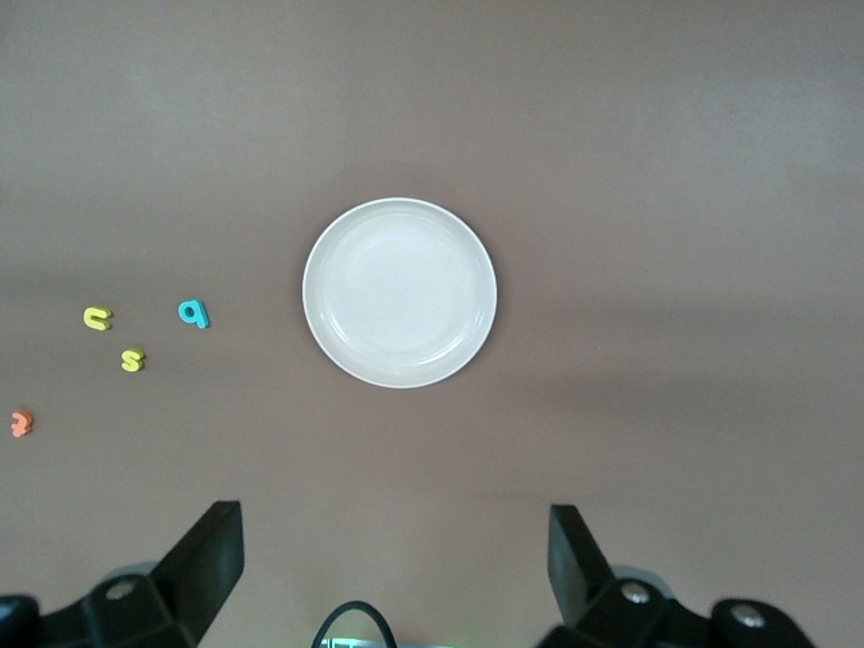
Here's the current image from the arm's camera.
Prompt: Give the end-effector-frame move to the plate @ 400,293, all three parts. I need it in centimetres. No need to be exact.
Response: 2 to the left, 5 up and 40 forward

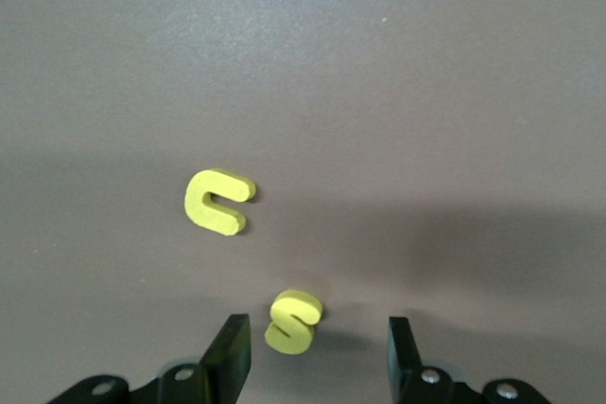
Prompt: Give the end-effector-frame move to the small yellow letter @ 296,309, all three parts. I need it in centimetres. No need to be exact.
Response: 1 to the left, 1 up and 0 forward

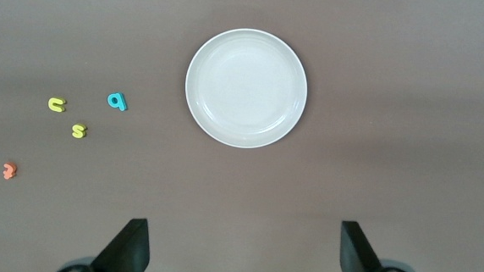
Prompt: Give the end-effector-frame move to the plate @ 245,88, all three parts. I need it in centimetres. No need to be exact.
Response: 3 to the left, 5 up and 40 forward

